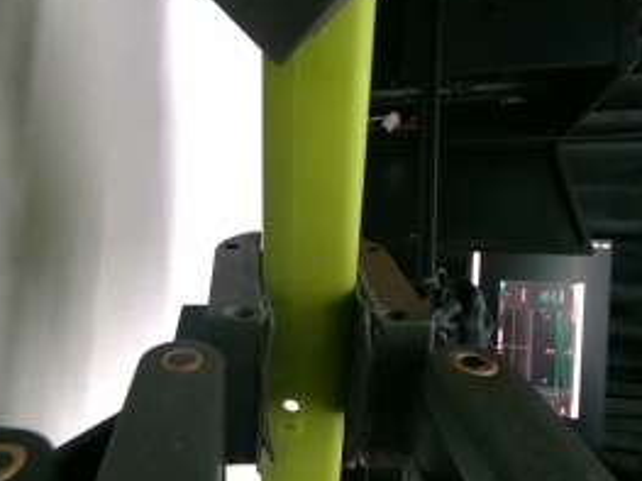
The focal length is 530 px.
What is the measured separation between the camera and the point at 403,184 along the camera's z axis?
1.772 metres

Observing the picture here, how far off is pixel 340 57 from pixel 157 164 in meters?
0.123

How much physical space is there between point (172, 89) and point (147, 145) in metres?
0.029

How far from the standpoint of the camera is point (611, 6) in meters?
1.348

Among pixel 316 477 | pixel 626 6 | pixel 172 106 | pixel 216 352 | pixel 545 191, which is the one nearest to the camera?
pixel 216 352

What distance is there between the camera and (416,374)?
3.06 inches

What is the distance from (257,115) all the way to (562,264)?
1.658 meters

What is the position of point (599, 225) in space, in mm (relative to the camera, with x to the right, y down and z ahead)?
(1149, -62, 2403)

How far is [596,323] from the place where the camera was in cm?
178.7

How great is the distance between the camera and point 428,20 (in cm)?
126.3

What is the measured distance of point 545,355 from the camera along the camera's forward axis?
177.0cm

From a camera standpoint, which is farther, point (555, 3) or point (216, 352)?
point (555, 3)

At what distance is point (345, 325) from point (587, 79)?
1.610m

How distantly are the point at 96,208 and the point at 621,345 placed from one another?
8.770 ft

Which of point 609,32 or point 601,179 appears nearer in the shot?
point 609,32

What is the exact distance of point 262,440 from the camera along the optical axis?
3.20 inches

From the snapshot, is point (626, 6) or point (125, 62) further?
point (626, 6)

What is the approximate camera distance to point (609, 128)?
2.371 meters

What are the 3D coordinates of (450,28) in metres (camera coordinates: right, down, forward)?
(0.321, -0.539, 1.399)

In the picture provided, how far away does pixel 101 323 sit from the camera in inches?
5.90

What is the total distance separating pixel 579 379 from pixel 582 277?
12.83 inches

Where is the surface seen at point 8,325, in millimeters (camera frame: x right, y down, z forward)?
(-73, 20, 114)

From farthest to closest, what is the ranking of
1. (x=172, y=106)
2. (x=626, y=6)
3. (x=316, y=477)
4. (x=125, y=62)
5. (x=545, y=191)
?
1. (x=545, y=191)
2. (x=626, y=6)
3. (x=172, y=106)
4. (x=125, y=62)
5. (x=316, y=477)
